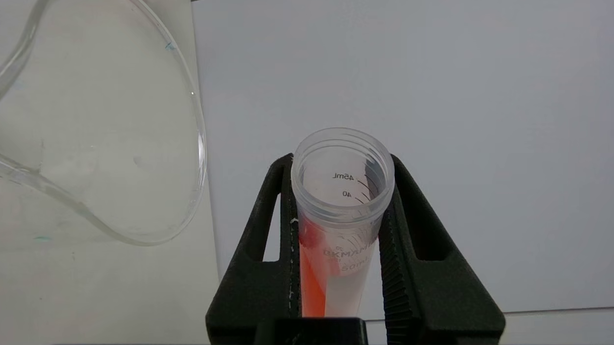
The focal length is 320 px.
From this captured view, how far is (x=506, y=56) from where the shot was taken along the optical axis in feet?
1.09

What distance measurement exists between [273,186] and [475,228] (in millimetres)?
291

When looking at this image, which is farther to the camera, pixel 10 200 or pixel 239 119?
pixel 239 119

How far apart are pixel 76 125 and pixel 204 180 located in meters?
0.17

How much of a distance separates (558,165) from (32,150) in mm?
430

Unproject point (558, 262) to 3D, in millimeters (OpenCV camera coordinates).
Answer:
(254, 91, 317)

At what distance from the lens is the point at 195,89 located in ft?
1.23

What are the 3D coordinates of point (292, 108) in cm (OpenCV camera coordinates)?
(-1.7, -7.3, 36.7)

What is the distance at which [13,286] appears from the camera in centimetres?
15.2

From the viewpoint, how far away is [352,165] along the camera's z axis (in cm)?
12.2

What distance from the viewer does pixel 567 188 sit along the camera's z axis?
320mm

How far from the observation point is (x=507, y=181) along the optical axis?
1.074 feet

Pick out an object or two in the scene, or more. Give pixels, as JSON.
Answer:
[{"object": "clear test tube", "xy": [341, 192]}, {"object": "beaker", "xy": [196, 143]}]

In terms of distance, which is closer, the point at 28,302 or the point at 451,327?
the point at 451,327

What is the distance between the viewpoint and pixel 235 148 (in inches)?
14.87

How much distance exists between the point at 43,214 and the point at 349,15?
33.0 cm

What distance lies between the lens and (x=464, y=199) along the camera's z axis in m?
0.33
